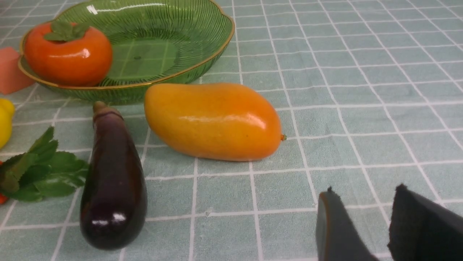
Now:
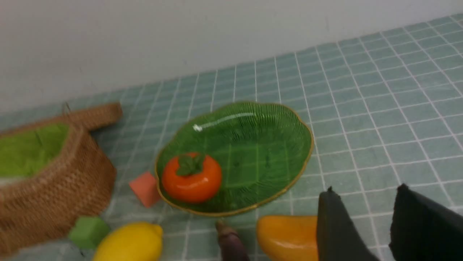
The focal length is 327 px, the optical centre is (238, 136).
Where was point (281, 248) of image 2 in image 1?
[173, 117]
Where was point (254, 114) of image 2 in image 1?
[168, 5]
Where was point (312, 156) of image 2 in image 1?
[232, 56]
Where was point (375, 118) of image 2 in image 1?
[306, 30]
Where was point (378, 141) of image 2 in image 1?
[306, 48]
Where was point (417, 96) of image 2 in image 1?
[351, 16]
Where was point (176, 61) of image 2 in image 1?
out of view
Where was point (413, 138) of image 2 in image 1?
[344, 48]
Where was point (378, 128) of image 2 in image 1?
[308, 38]
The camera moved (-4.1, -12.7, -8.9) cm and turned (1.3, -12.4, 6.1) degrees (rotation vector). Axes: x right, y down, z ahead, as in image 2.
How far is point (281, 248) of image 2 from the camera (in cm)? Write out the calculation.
In image 1: (173, 117)
Lens distortion: small
Without the rotation = (173, 117) rotated by (-1.3, 12.4, -6.1) degrees = (243, 128)
Shift in y = 128 - 248 = -120 px
Pixels from centre = 128 - 136 = -8 px
Depth = (focal length · move down - pixels from centre · move ahead) / shift = (327 · (-12.7) - (-8) · (-8.9)) / (-120) = (-4152.9 - 71.2) / (-120) = -4224.1 / (-120) = 35.2 cm
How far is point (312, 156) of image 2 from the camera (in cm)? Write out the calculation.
In image 1: (232, 56)
Lens distortion: small
Without the rotation = (232, 56) rotated by (-1.3, 12.4, -6.1) degrees = (295, 60)
Shift in y = 60 - 156 = -96 px
Pixels from centre = 60 - 136 = -76 px
Depth = (focal length · move down - pixels from centre · move ahead) / shift = (327 · (-12.7) - (-76) · (-8.9)) / (-96) = (-4152.9 - 676.4) / (-96) = -4829.3 / (-96) = 50.3 cm
